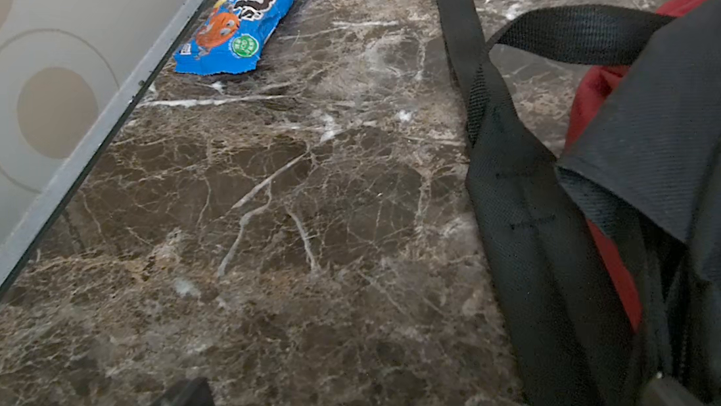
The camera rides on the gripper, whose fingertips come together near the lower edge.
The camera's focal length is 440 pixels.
the blue candy packet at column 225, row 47 sideways correction - 12.7 cm left
the blue candy packet approach depth from the gripper tips - 21.7 cm
